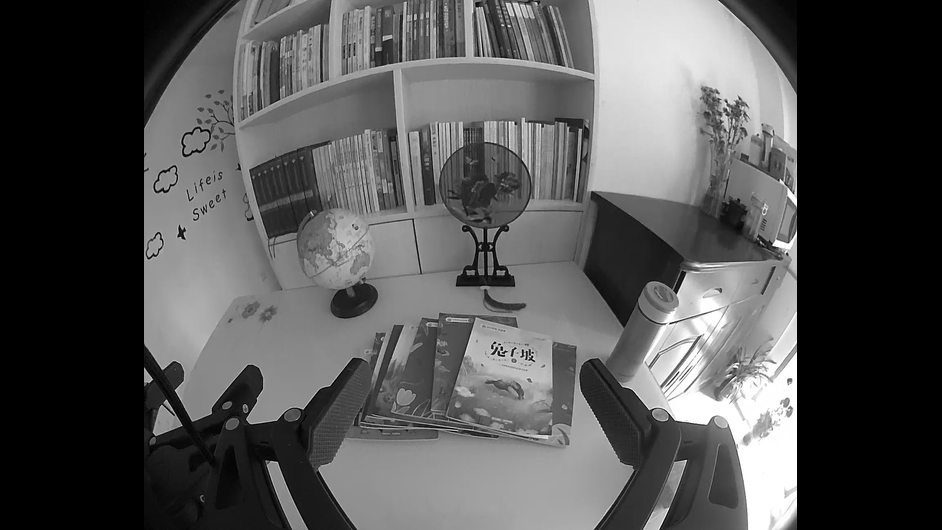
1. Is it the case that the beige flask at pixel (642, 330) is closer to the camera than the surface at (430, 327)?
Yes.
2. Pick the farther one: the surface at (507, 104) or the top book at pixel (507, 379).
The surface at (507, 104).
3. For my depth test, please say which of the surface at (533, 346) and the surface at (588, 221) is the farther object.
The surface at (588, 221).
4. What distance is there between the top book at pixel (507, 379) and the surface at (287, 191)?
71.7 cm.
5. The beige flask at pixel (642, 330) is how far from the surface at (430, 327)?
39.4 cm.
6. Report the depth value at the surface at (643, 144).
52.7 cm.
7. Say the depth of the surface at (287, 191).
51.1 cm.
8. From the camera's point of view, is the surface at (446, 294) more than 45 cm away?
Yes.
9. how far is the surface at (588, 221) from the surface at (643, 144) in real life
32.1 cm.
